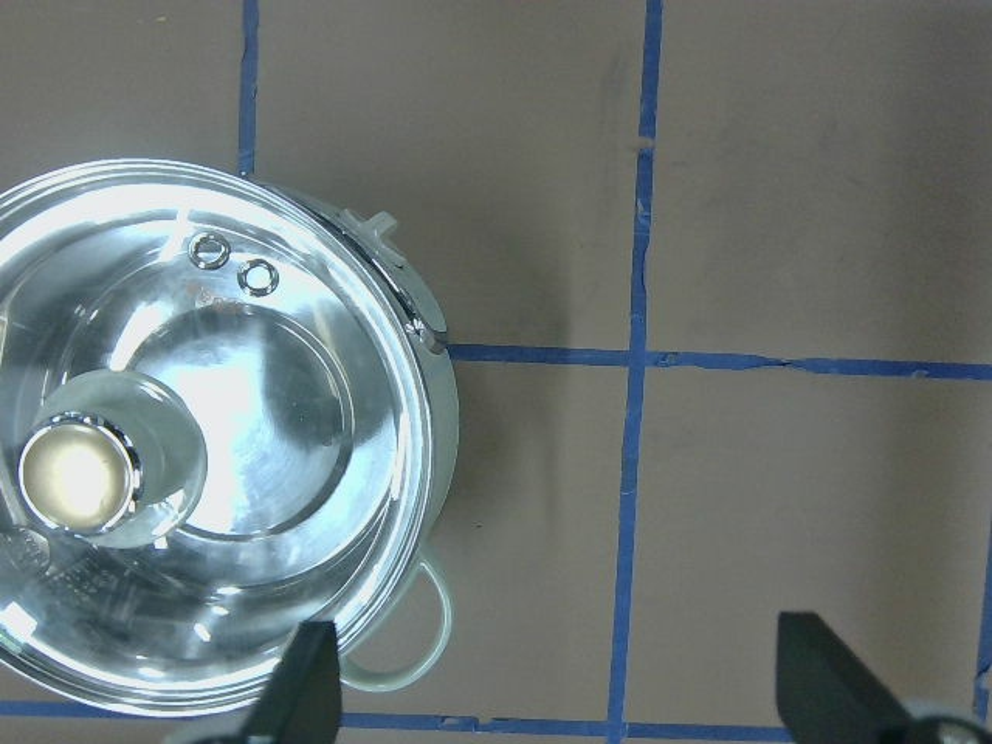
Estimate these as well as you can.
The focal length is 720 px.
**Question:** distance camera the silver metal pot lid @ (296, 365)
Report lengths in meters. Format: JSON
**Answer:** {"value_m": 0.401}

